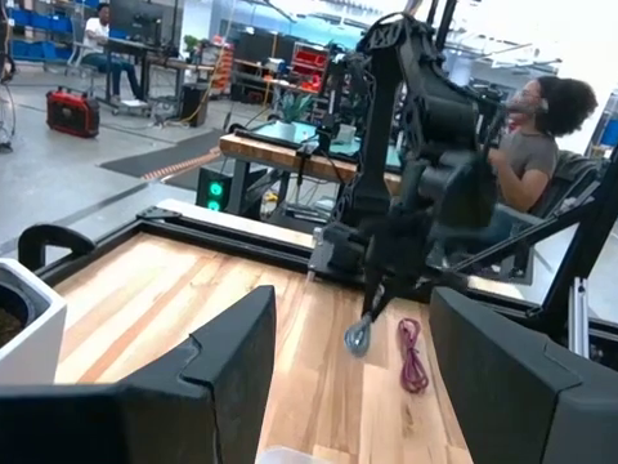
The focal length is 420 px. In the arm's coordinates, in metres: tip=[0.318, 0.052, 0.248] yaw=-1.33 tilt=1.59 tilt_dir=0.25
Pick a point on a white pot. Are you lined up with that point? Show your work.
White pot: at (21, 365)
Spot straight below the gripper: below the image
Offset right in the image ≈ -0.175 m
Offset up in the image ≈ 0.118 m
Image right, in the arm's axes = (cos(yaw), sin(yaw)) = (cos(-1.33), sin(-1.33)) = (0.238, -0.971)
Image up, in the arm's axes = (-sin(yaw), cos(yaw)) = (0.971, 0.238)
Move = offset right × image right + offset up × image up = -0.175 × (0.238, -0.971) + 0.118 × (0.971, 0.238) = (0.073, 0.198) m
Goal = tip + move = (0.318, 0.052) + (0.073, 0.198) = (0.391, 0.250) m
Length of the move = √(0.073² + 0.198²) = 0.211 m
Lined up (within 0.02 m)? 0.211 ≥ 0.02, so no
